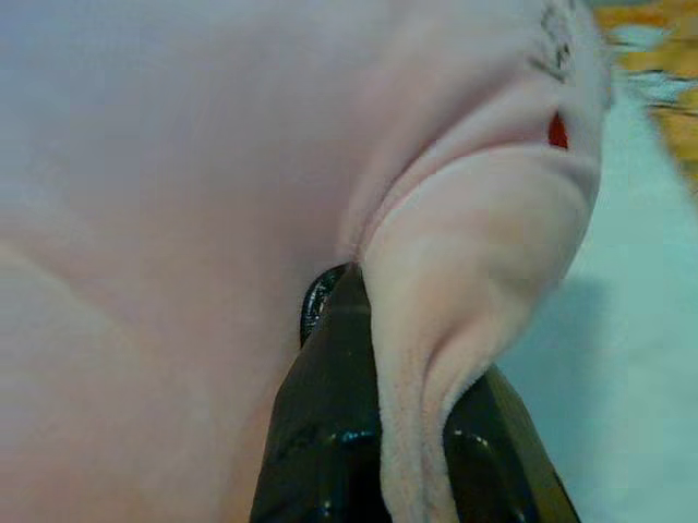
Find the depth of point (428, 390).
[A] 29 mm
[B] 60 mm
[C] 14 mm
B
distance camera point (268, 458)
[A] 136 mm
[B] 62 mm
B
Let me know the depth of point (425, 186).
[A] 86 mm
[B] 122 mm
A
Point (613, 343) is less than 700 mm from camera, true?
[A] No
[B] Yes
B
